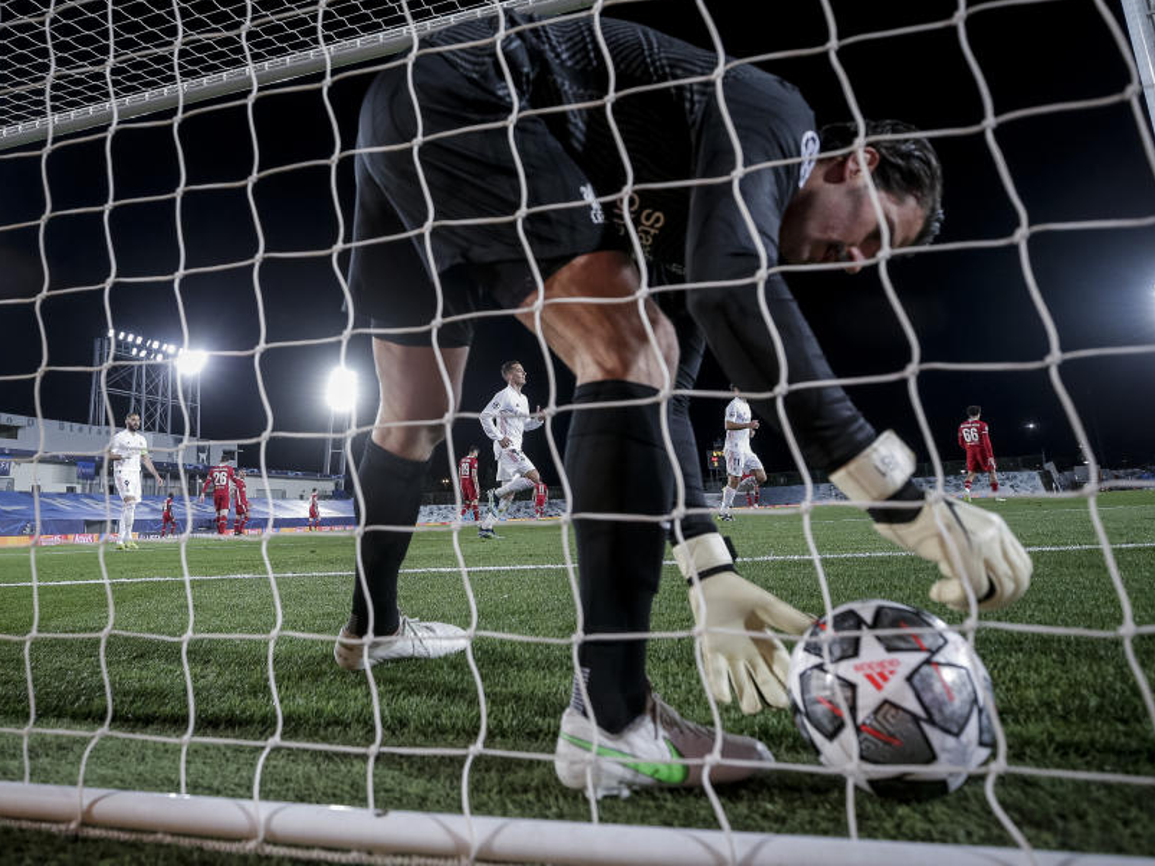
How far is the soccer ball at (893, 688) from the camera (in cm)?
111.1
